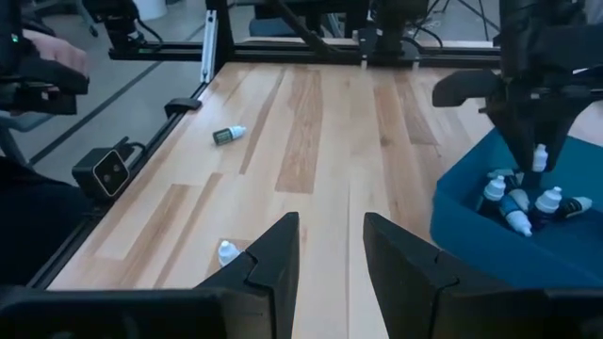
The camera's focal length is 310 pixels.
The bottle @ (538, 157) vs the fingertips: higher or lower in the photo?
Higher.
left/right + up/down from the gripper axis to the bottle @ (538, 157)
Right: 22.6 cm, down: 3.8 cm.
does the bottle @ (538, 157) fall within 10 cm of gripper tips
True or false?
False.
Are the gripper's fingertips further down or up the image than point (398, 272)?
Up.
